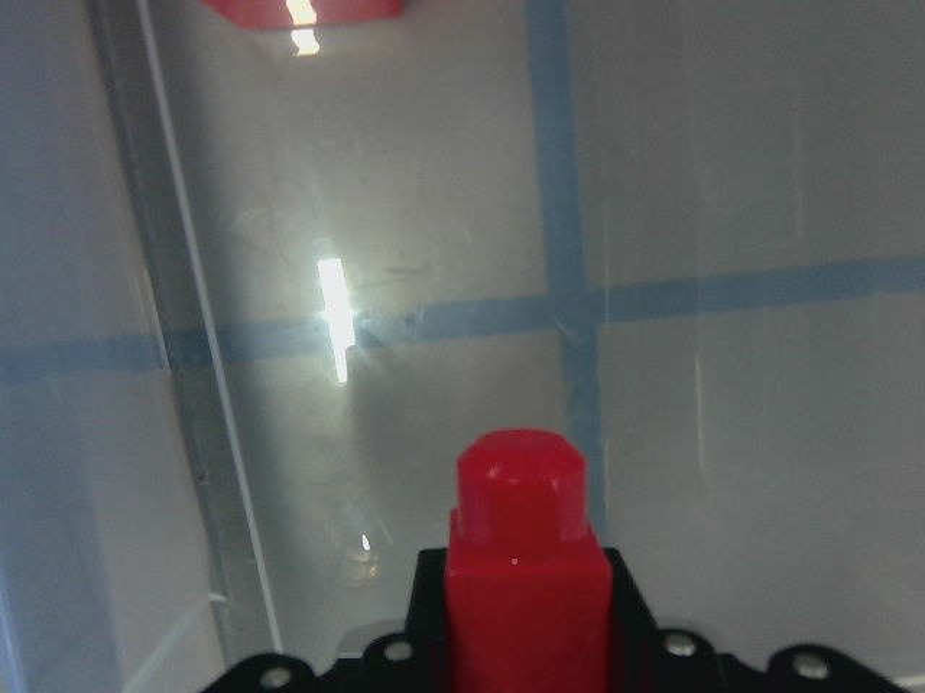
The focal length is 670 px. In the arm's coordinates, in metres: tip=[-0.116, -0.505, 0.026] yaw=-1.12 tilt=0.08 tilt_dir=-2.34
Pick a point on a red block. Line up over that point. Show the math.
Red block: pixel (528, 569)
Spot straight below the gripper: (508, 532)
Error right in the picture ≈ -0.002 m
Error up in the picture ≈ 0.025 m, after correcting for the viewing angle (in raw pixels, the point is below the landing spot)
Picture right, in the arm's axes = (cos(yaw), sin(yaw)) = (cos(-1.12), sin(-1.12)) = (0.436, -0.900)
Picture up, in the arm's axes = (-sin(yaw), cos(yaw)) = (0.900, 0.436)
Move = error right × picture right + error up × picture up = -0.002 × (0.436, -0.900) + 0.025 × (0.900, 0.436) = (0.022, 0.013) m
Goal = tip + move = (-0.116, -0.505) + (0.022, 0.013) = (-0.094, -0.492) m
Distance to move = √(0.022² + 0.013²) = 0.026 m
Lined up to begin with (within 0.02 m)? 0.026 ≥ 0.02, so no
